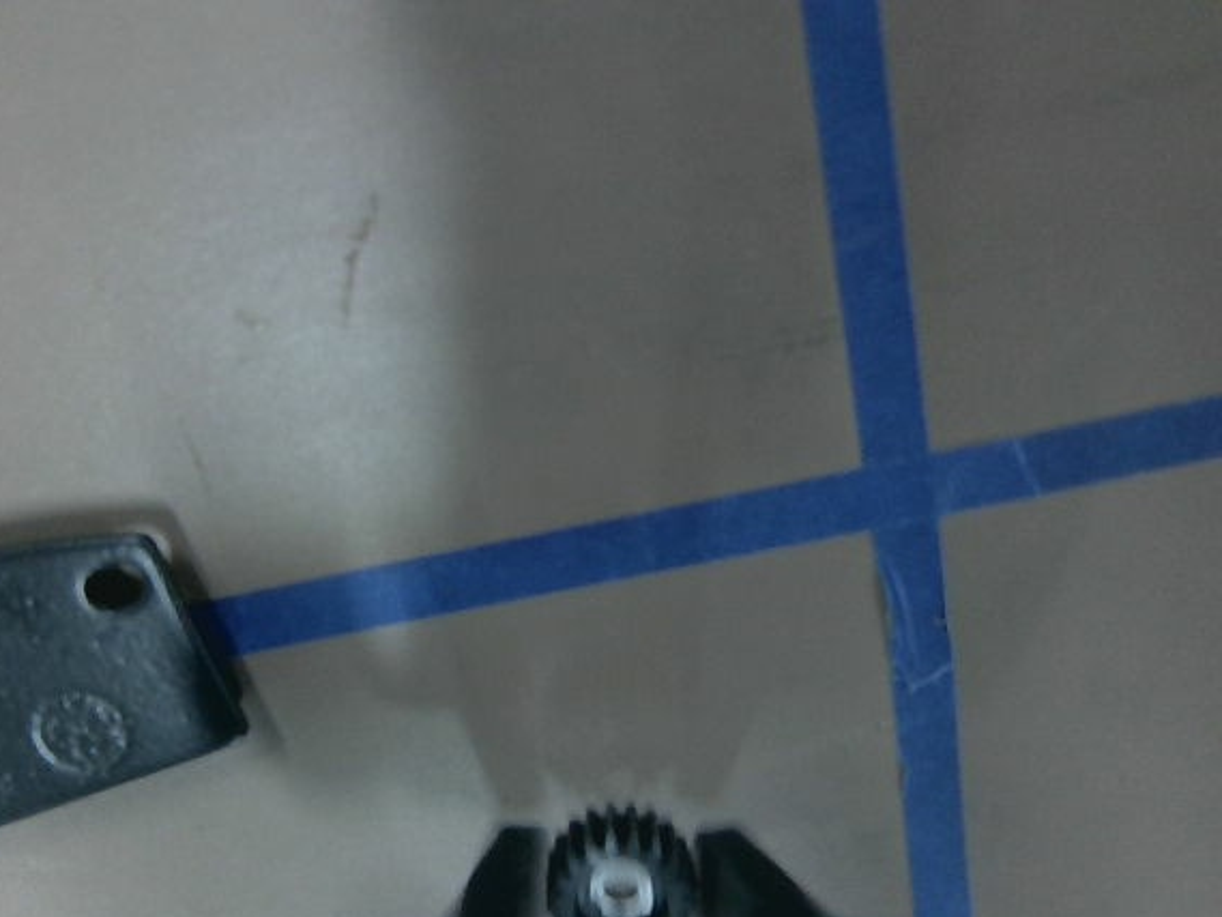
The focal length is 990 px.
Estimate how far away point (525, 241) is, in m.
0.138
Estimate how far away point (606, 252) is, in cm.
13.9
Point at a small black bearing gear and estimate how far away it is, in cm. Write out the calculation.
Location: (623, 881)
Opposite edges: (548, 881), (692, 869)
Size in pixels = sqrt((692 - 548)^2 + (881 - 869)^2) = 144 px
Real size: about 2.2 cm
Depth = focal length * real size / size in pixels = 990 * 2.2 / 144 = 15.1 cm
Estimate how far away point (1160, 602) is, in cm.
15.9
